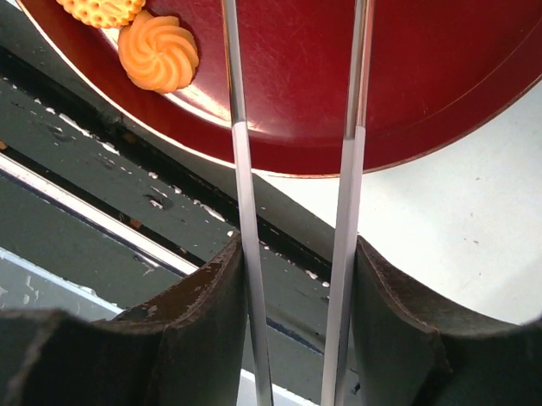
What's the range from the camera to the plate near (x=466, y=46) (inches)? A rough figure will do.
8 in

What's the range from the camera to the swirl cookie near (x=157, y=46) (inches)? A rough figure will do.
7 in

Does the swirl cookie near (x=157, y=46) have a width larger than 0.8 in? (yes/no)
Yes

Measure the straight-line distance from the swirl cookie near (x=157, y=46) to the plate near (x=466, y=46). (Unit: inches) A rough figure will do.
7 in

